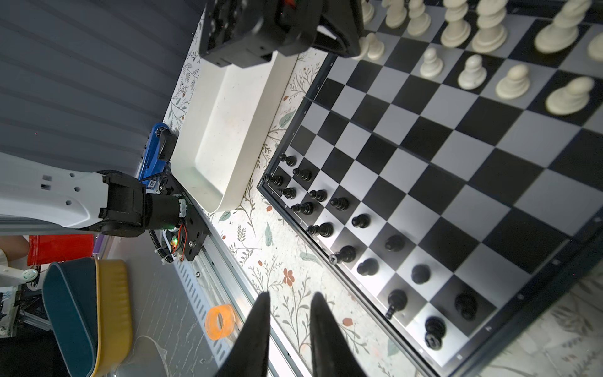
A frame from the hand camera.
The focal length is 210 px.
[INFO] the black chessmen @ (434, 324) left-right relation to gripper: right
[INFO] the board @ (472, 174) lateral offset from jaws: right by 133 millimeters
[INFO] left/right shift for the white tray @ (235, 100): left by 93 millimeters
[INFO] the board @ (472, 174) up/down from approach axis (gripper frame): up by 24 millimeters
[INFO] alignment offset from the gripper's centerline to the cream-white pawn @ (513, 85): right by 148 millimeters, then up by 79 millimeters
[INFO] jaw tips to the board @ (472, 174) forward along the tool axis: 76 millimeters
